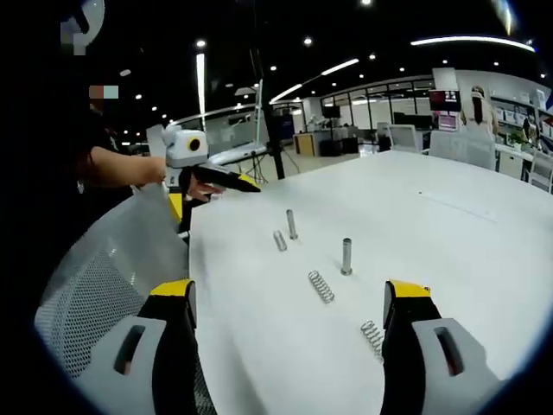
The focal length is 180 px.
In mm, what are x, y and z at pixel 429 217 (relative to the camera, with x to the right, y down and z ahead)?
(320, 30, 310)

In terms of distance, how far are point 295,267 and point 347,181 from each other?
0.442 metres

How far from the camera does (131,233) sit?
0.238 meters

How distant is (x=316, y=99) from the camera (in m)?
5.631

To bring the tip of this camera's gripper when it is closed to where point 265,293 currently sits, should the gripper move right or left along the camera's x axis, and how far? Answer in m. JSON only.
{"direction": "left", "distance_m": 0.029}

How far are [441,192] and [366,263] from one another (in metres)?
0.396

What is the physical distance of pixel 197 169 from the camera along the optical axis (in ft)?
1.098

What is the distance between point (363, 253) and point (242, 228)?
0.914 feet

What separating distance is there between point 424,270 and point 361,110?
6.510 m

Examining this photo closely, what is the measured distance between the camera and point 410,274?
0.201 m

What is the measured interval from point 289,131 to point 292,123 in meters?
0.319

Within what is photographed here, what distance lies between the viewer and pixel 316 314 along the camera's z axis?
0.189 metres

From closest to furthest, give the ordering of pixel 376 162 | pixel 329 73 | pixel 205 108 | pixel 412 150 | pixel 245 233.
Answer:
pixel 245 233 → pixel 376 162 → pixel 412 150 → pixel 329 73 → pixel 205 108

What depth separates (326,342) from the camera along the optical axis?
0.491ft

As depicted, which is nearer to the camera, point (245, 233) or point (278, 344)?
point (278, 344)

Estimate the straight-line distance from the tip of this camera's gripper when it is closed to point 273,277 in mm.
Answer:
147

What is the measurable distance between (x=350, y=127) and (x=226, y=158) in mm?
5666

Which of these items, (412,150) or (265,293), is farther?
(412,150)

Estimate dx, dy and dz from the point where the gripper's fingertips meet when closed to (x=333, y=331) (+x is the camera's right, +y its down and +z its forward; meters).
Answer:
(0.051, 0.079, 0.035)

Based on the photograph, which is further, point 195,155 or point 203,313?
point 195,155

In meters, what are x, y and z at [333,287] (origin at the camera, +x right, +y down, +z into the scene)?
(0.067, 0.113, 0.224)

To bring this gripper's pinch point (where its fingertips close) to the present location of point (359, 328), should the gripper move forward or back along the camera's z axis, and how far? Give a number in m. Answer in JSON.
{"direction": "forward", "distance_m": 0.030}

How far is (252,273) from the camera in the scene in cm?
27.9

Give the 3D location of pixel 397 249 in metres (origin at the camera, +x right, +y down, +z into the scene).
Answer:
(0.189, 0.076, 0.257)

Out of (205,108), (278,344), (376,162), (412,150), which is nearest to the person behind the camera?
(278,344)

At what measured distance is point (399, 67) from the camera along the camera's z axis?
338.8cm

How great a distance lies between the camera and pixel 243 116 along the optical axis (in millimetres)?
5426
